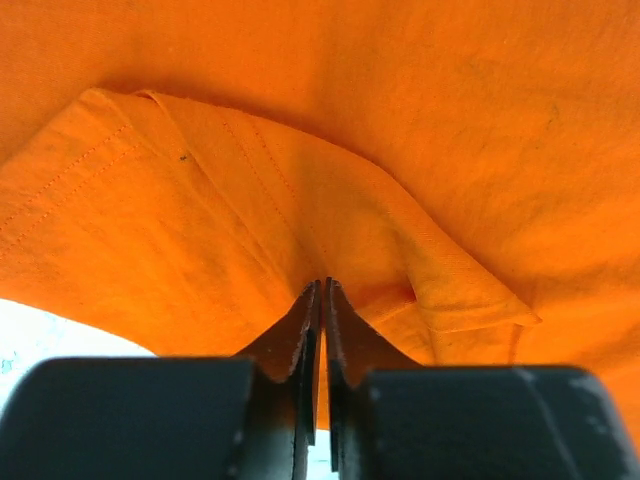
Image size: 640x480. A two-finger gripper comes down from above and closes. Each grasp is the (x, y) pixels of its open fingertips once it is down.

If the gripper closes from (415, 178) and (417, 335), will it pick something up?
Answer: No

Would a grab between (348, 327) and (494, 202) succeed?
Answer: Yes

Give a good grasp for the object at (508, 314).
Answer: [[352, 284], [471, 184]]

